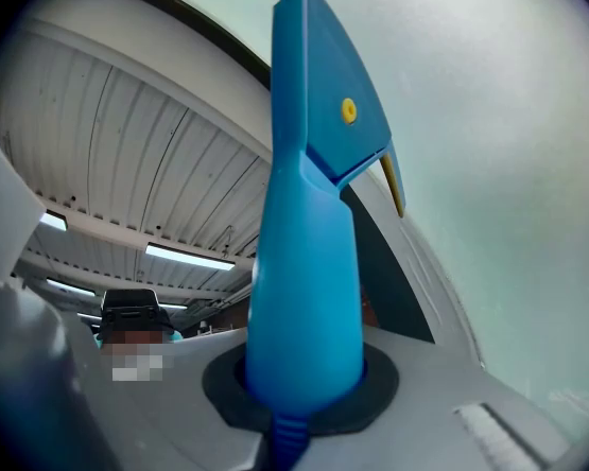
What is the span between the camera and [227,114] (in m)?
0.829

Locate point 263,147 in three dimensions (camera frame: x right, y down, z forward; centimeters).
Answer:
(-24.6, -67.6, 115.4)

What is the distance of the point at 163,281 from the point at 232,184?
2.777m

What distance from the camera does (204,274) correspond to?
9.540 ft

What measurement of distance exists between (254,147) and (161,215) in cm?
137.6

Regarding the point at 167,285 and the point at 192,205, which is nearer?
the point at 192,205

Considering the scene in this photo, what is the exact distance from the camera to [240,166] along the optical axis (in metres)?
1.422

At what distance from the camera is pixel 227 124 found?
94.2cm

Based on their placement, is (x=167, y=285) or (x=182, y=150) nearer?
(x=182, y=150)

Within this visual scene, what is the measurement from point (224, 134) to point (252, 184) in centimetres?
57.7

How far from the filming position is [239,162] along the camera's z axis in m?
1.397

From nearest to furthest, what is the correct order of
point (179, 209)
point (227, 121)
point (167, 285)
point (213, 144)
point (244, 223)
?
point (227, 121) → point (213, 144) → point (179, 209) → point (244, 223) → point (167, 285)

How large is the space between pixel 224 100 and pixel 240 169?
725mm

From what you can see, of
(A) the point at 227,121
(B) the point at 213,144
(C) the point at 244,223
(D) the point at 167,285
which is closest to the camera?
(A) the point at 227,121

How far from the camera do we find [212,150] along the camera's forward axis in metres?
1.224

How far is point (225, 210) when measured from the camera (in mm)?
1831

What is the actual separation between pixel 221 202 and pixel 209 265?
940mm

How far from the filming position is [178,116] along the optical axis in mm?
905

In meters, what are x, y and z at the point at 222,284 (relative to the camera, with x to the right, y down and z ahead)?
(-1.713, 1.155, 3.577)

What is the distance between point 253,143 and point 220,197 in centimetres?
79.2

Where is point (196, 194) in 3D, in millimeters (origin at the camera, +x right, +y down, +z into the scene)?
(-1022, -423, 1536)

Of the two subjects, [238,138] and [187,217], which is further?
[187,217]

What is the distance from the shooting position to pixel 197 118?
97.1 centimetres
